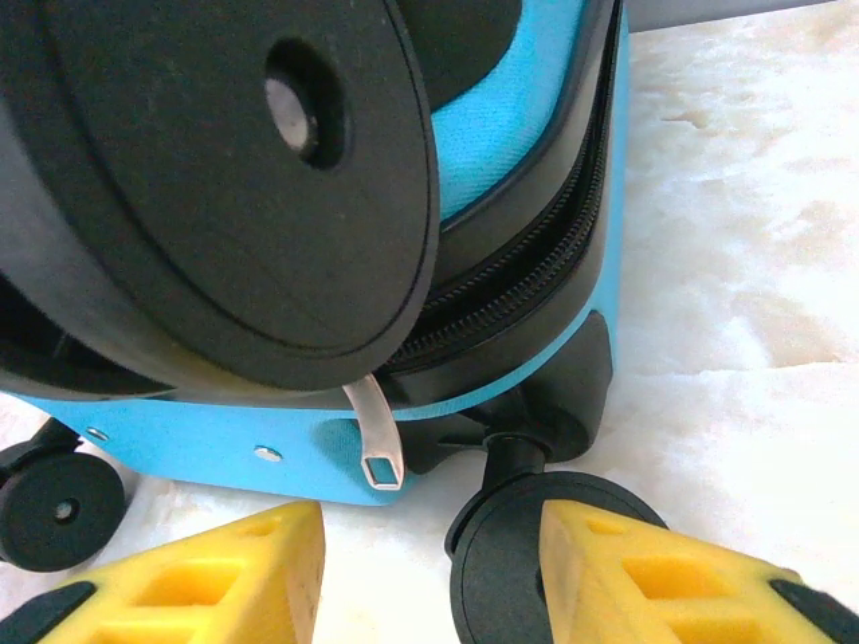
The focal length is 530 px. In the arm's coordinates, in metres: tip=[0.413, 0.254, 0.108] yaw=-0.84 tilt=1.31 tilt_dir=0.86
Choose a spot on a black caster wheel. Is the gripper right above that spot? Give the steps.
Black caster wheel: pixel (493, 537)
Where the gripper would land: (513, 607)
Offset right in the picture ≈ -0.002 m
Offset up in the picture ≈ 0.017 m
Picture right, in the arm's axes = (cos(yaw), sin(yaw)) = (cos(-0.84), sin(-0.84)) = (0.667, -0.745)
Picture up, in the arm's axes = (-sin(yaw), cos(yaw)) = (0.745, 0.667)
Move = offset right × picture right + offset up × picture up = -0.002 × (0.667, -0.745) + 0.017 × (0.745, 0.667) = (0.011, 0.013) m
New position = tip + move = (0.413, 0.254) + (0.011, 0.013) = (0.424, 0.267) m
Distance to move = √(0.011² + 0.013²) = 0.017 m
Lined up (within 0.02 m)? 0.017 < 0.02, so yes
